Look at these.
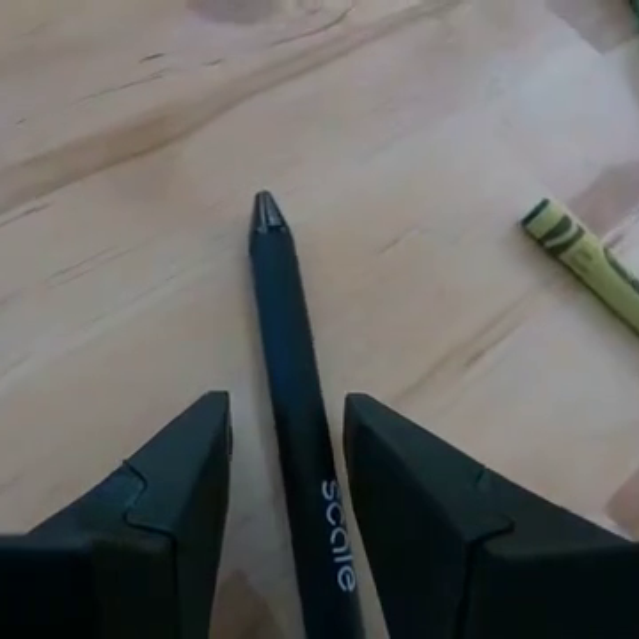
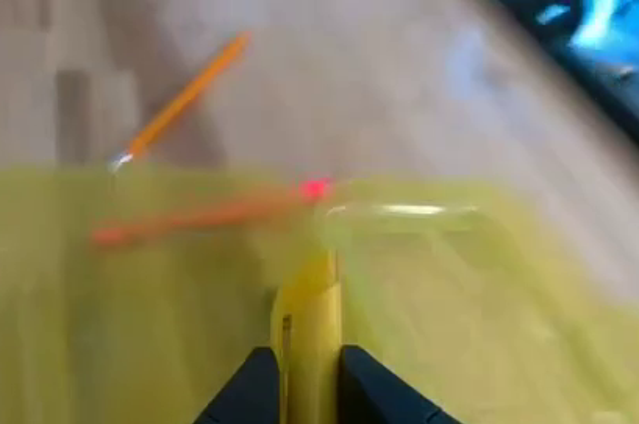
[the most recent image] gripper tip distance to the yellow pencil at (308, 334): 0.013 m
